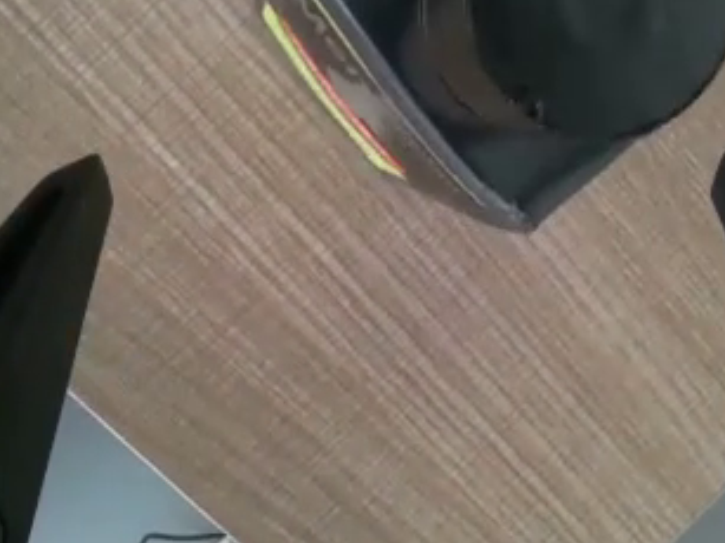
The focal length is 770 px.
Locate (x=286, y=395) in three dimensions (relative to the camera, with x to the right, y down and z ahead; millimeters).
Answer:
(-19, 30, 193)

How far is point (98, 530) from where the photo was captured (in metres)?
0.982

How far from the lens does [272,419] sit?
0.193m

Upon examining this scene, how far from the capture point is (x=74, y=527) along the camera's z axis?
3.198ft

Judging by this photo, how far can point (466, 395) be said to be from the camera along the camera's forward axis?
204 mm

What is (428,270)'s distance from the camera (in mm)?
196

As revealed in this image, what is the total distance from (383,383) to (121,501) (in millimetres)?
882

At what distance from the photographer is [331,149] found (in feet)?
0.625

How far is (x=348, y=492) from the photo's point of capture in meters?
0.202

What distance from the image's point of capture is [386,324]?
7.69 inches

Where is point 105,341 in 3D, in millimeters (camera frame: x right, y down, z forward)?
(-60, 16, 181)

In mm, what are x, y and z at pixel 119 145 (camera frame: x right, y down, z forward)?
(-57, -30, 178)

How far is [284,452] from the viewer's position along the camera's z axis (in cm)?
19.5
